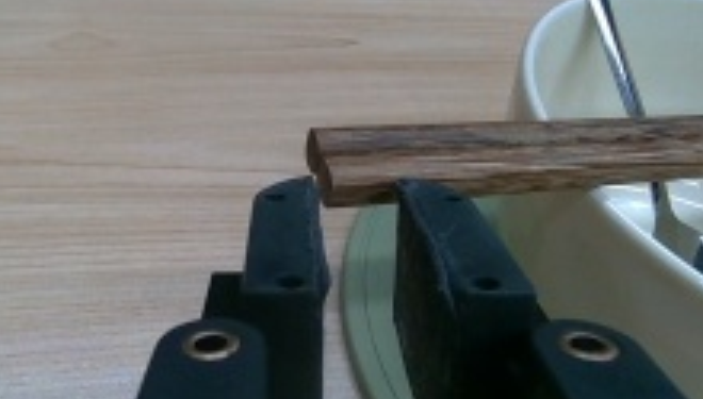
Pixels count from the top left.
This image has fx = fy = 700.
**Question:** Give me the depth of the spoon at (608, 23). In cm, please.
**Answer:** Roughly 17.4cm

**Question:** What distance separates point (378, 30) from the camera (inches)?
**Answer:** Roughly 11.0in

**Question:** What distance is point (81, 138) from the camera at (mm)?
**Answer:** Roughly 202mm

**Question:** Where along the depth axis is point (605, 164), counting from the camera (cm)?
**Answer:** Roughly 11.6cm

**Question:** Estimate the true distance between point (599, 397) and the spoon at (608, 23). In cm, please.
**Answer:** Roughly 13.1cm

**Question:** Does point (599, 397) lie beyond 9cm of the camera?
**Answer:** No

